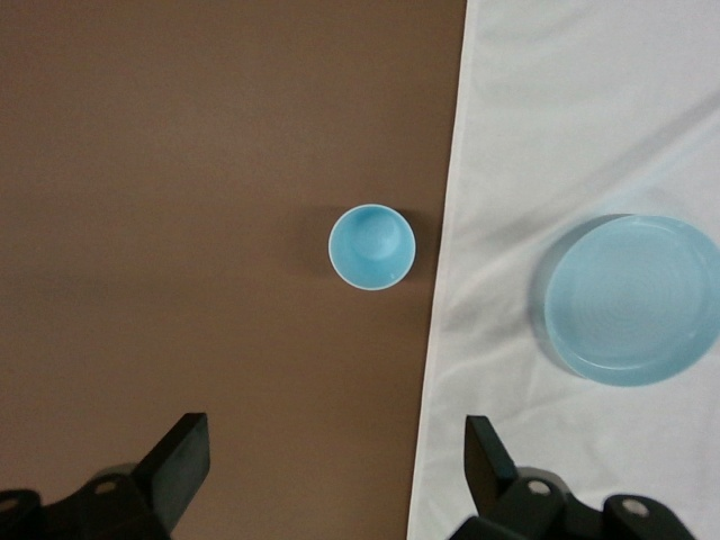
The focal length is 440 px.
Query: How far is the blue plate at (x=633, y=298) from where the fingertips are, in cm? Answer in JSON.
Result: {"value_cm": 42.1}
Query: In gripper coordinates, how is the blue cup at (x=372, y=246) offset from the fingertips, in cm? Answer in JSON. Count right and down and forward as positive.
Result: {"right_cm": 2.0, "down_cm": -6.5, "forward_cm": 29.7}
